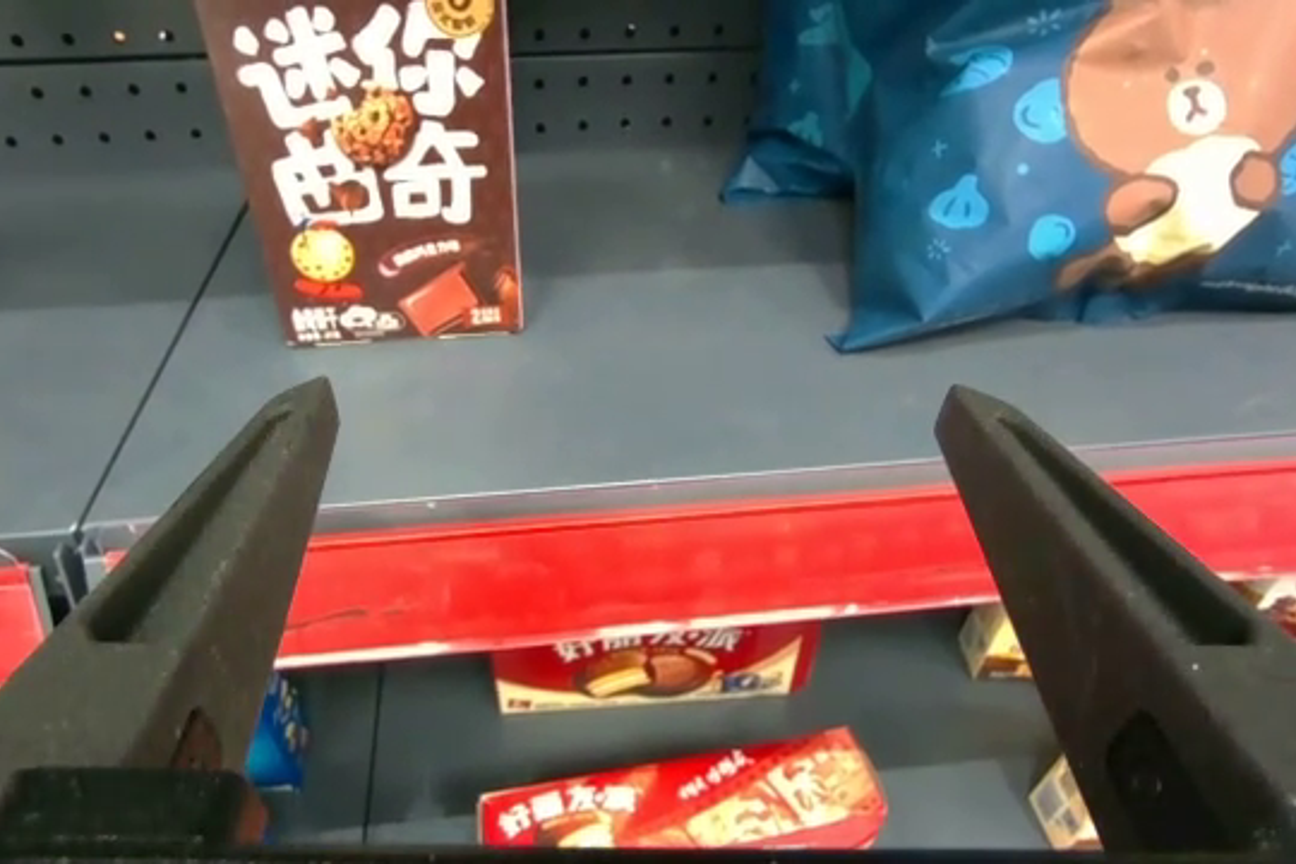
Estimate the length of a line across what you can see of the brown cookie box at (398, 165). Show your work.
Real span ≈ 9.4 cm
Edges: (240, 174), (511, 159)
Span in pixels = √((511 - 240)² + (174 - 159)²) = 271 px
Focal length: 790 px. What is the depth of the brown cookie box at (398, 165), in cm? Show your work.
Distance from the camera = focal length × real span / span in pixels = 790 × 9.4 / 271 = 27.4 cm
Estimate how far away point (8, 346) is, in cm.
31.3
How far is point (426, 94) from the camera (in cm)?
26.7
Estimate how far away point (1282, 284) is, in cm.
30.3
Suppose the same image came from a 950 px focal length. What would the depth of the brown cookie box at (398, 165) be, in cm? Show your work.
Distance from the camera = focal length × real span / span in pixels = 950 × 9.4 / 271 = 33.0 cm
